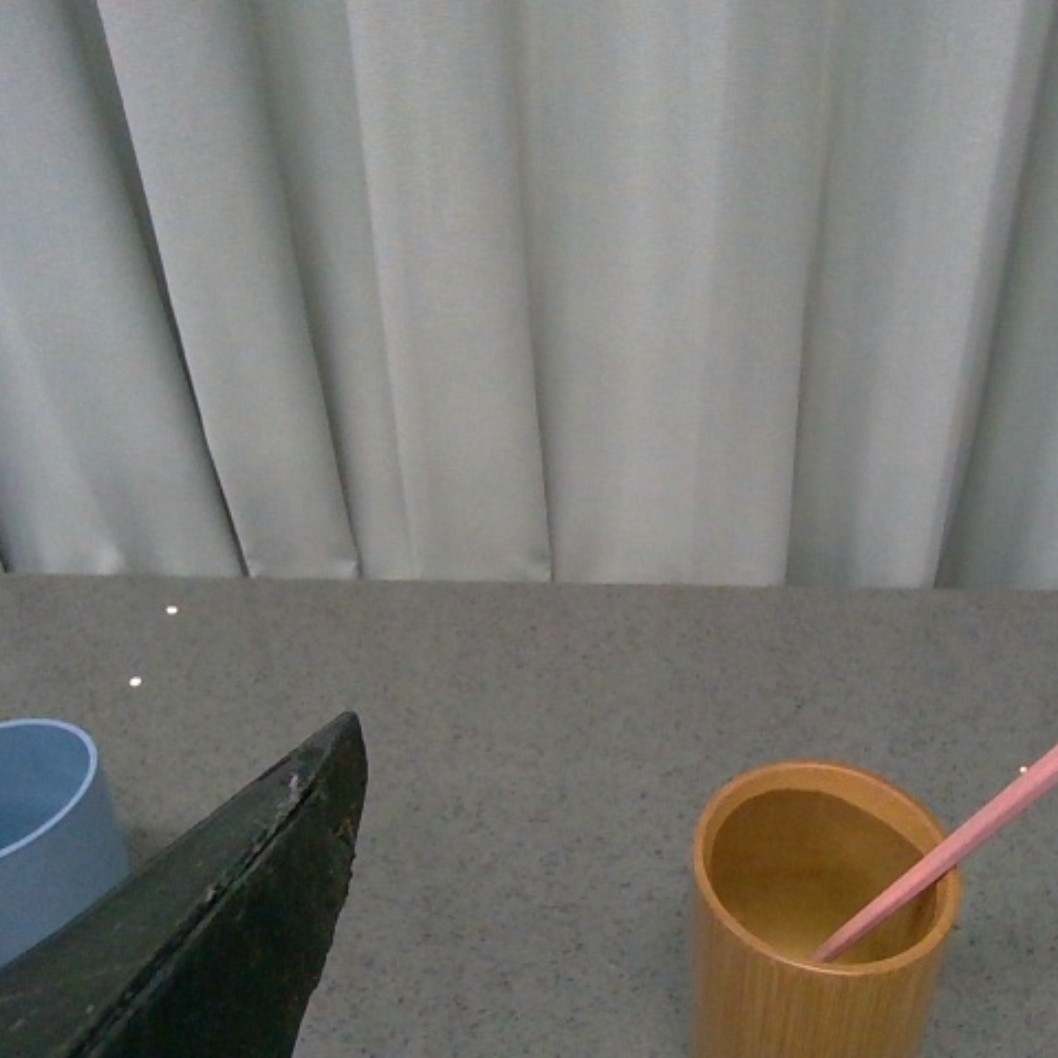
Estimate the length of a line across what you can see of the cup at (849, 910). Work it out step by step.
Physical span: about 7.8 cm
Edges: (695, 910), (957, 910)
Span in pixels = 957 - 695 = 262 px
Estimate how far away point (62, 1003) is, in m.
0.060
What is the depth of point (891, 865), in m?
0.303
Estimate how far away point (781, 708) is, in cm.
51.8
